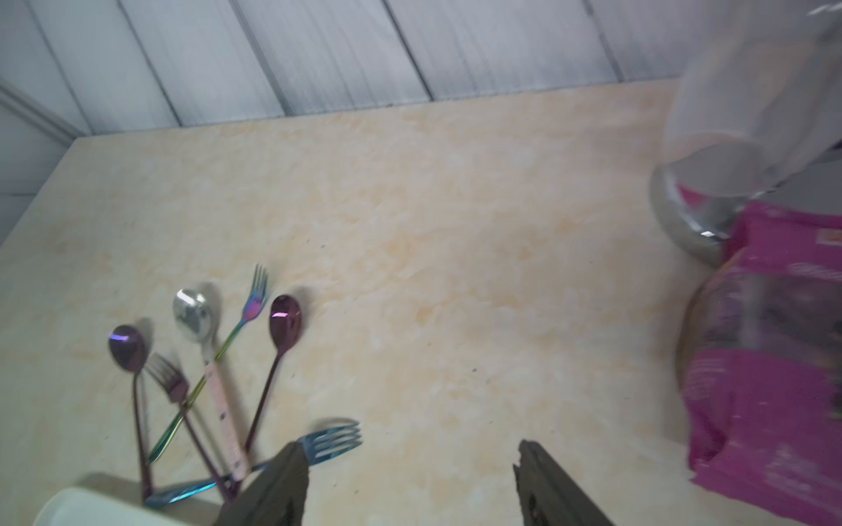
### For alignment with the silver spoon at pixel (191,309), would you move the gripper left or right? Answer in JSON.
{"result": "left"}

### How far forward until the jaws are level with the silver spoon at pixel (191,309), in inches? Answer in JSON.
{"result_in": 8}

